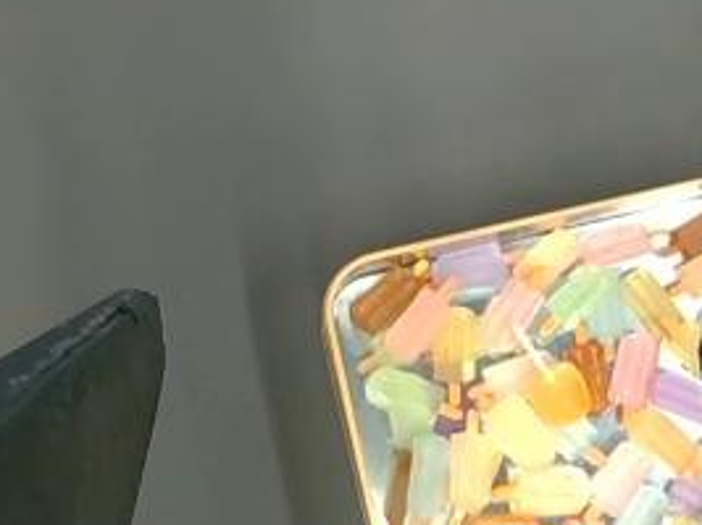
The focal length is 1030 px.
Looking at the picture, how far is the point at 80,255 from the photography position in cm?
39.7

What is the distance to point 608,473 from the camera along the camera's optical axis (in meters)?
0.380

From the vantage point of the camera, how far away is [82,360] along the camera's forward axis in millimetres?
120

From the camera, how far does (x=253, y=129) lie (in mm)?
406

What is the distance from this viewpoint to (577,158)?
407mm

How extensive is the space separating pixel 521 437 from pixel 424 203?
0.097m

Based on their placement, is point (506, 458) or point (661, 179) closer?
point (506, 458)

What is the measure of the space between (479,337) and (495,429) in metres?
0.034

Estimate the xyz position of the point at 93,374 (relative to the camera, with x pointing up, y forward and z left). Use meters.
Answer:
(-0.013, 0.123, 0.030)

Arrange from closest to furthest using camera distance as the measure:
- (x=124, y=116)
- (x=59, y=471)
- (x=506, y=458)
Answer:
(x=59, y=471) < (x=506, y=458) < (x=124, y=116)

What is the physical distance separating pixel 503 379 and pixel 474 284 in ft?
0.121

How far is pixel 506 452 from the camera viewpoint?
38.1cm

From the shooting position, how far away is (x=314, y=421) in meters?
0.390

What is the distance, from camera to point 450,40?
41.4 cm

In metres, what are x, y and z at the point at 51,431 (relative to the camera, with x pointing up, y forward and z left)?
(-0.017, 0.110, 0.031)

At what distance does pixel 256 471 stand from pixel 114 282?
89 millimetres

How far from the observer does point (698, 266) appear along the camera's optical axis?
0.393m

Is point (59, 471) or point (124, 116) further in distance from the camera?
point (124, 116)

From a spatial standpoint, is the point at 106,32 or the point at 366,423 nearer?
the point at 366,423

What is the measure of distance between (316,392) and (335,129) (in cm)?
10.2

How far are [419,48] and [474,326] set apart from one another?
0.380ft

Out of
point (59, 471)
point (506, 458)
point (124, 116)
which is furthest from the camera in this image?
point (124, 116)

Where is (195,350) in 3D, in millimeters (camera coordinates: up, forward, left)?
(-32, 393, 57)
